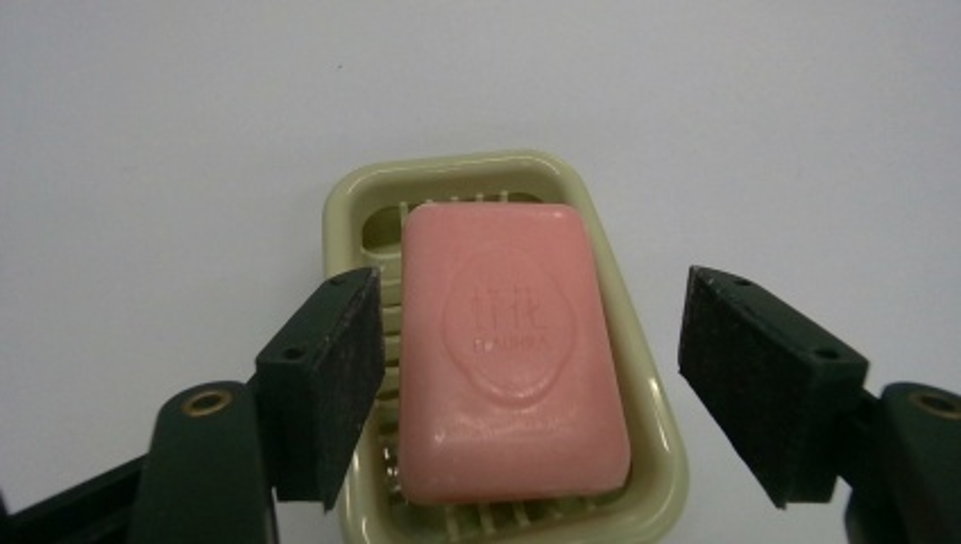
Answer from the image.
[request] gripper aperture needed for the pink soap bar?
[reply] Probably around 51 millimetres.
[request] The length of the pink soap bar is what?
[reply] About 76 millimetres, I think.
